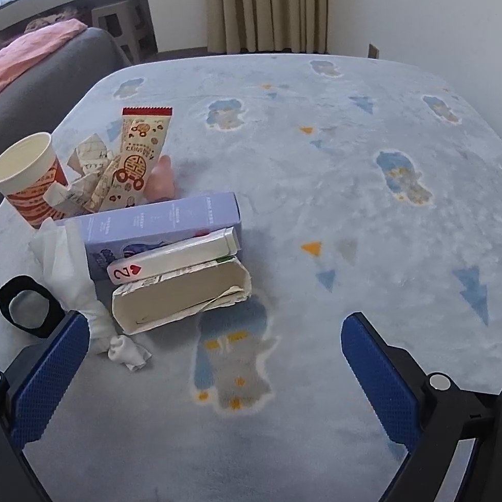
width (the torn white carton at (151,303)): 2.9 cm.
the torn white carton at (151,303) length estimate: 8.7 cm.
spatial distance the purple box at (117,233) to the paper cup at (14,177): 10.5 cm.
